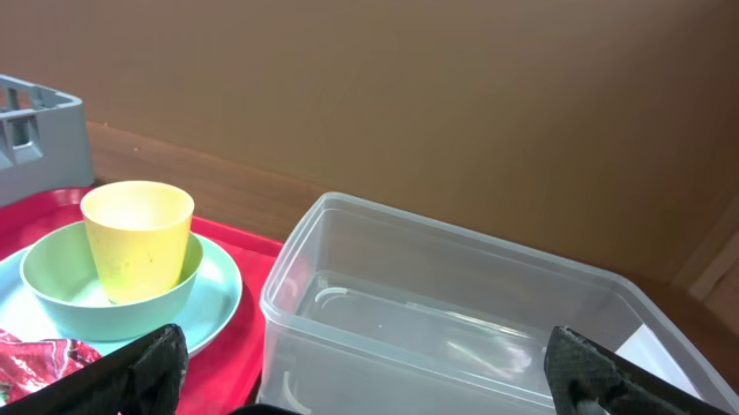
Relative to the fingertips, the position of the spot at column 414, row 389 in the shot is lower.
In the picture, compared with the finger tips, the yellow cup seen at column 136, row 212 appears higher.
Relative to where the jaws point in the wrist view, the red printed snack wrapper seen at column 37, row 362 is 9.9 centimetres down.
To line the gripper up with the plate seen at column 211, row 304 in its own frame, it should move 13.6 centimetres to the left and 14.2 centimetres down.
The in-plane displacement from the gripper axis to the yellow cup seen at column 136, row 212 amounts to 17.9 centimetres to the left and 5.3 centimetres down.
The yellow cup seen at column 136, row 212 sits 26.4 centimetres from the gripper's fingertips.
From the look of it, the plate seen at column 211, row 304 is 32.6 centimetres from the camera.
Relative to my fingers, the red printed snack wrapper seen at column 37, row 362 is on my left.
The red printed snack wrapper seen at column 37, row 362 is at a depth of 21.3 centimetres.
